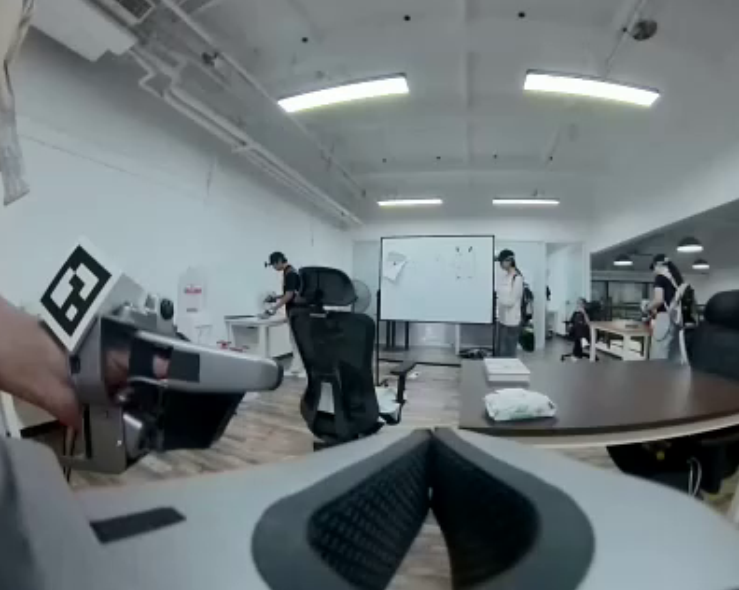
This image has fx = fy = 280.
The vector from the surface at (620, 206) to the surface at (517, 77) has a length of 2.99m.
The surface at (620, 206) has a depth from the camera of 3.54m.
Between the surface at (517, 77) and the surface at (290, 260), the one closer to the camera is the surface at (517, 77).
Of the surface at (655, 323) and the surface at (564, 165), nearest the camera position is the surface at (655, 323).
